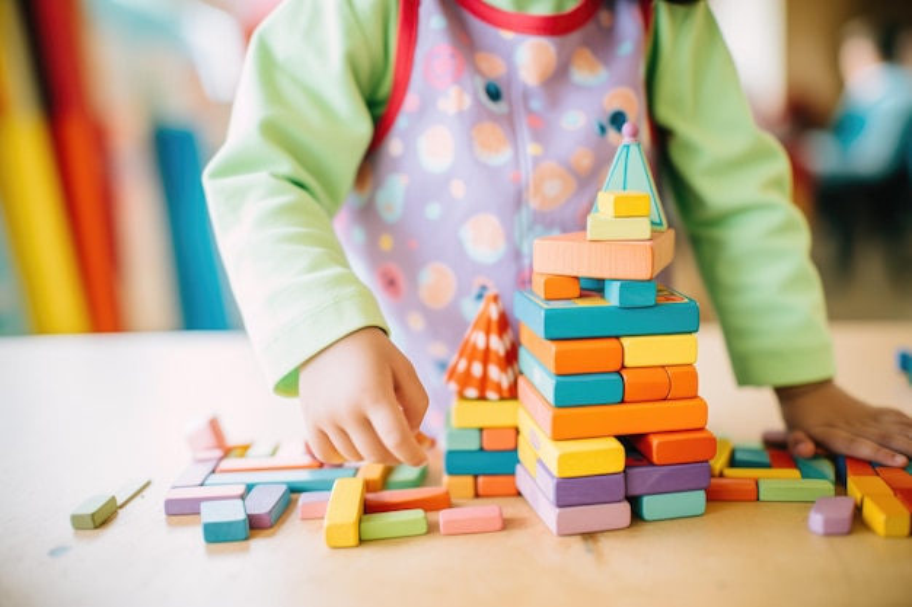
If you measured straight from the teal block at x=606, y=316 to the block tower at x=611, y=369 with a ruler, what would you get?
30 mm
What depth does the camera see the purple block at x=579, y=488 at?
700 mm
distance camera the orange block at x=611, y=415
705 mm
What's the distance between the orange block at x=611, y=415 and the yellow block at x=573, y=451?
33 mm
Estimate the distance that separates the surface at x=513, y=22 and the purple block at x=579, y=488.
350 mm
